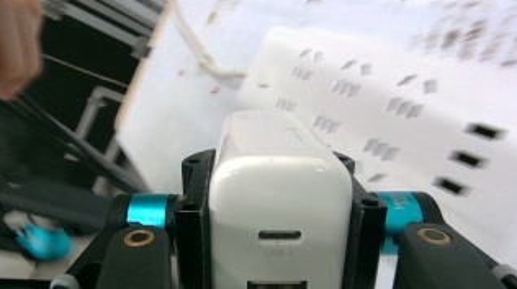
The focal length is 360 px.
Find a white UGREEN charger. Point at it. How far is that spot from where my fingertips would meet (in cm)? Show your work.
Where the fingertips would meet: at (255, 178), depth ≈ 11.2 cm
White UGREEN charger: at (282, 183), depth ≈ 7.4 cm
Forward = object depth − fingertip depth = 7.4 − 11.2 = -3.8 cm
Right of the fingertips ≈ 0.3 cm
Down from the fingertips ≈ -0.1 cm
Total distance = √(forward² + right² + down²) = √((-3.8)² + 0.3² + (-0.1)²) = 3.8 cm
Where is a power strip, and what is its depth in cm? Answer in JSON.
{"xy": [452, 129], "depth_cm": 16.5}
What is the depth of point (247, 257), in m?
0.08
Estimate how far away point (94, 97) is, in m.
1.82
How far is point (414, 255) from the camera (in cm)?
6.6
